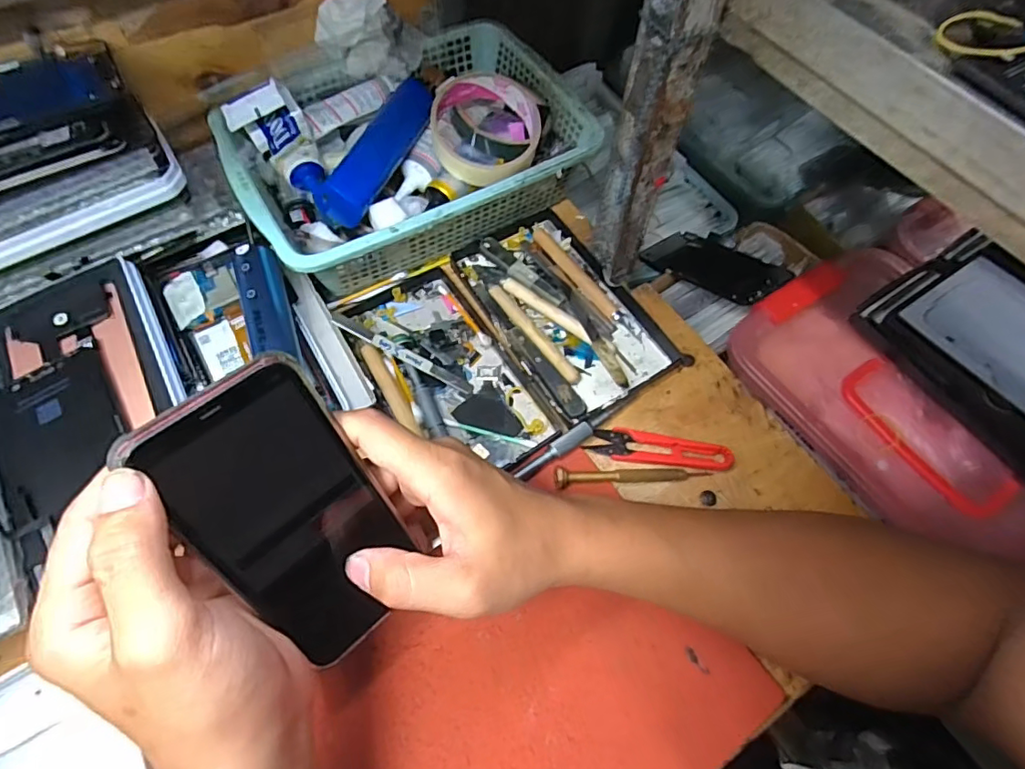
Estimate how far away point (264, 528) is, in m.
0.244
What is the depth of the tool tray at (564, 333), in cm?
43.2
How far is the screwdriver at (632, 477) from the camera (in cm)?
37.0
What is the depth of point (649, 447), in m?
0.376
